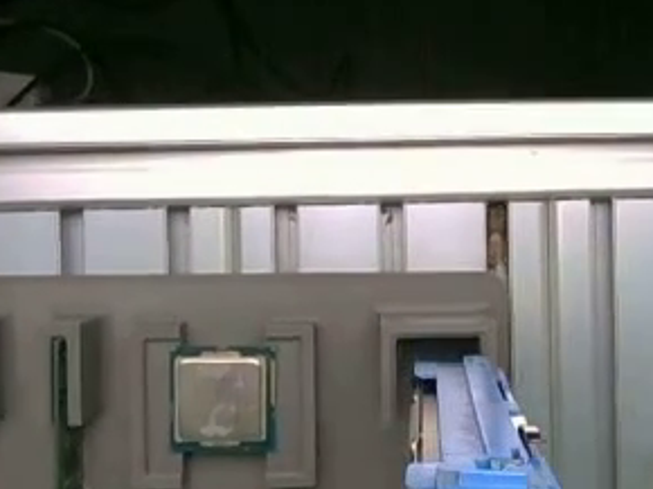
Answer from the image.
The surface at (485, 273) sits 13 in from the camera.
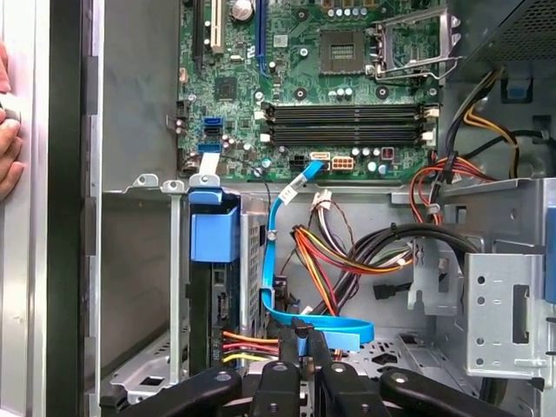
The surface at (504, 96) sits 12 in from the camera.
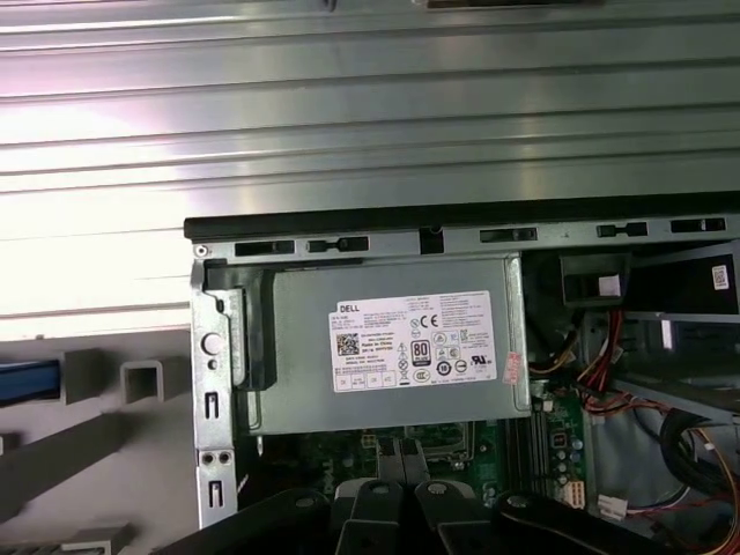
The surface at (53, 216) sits 15 in from the camera.
